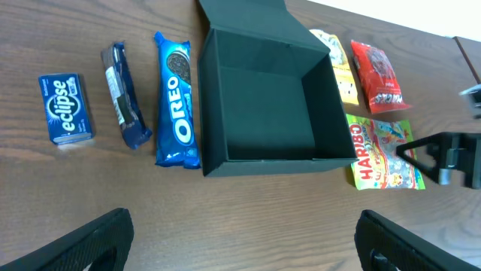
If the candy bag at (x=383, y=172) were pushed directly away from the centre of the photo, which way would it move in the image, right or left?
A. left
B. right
B
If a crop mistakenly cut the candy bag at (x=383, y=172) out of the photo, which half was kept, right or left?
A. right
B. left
B
